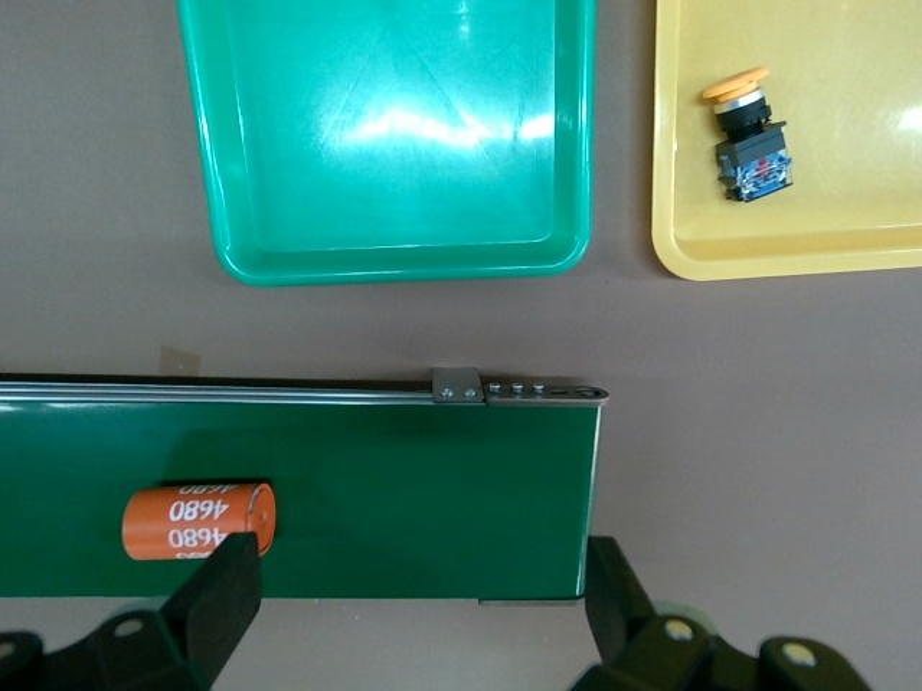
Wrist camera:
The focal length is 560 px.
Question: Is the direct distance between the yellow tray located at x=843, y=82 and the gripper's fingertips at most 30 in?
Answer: Yes.

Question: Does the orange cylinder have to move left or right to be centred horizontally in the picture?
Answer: Right.

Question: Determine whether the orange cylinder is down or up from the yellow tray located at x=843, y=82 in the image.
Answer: Down.

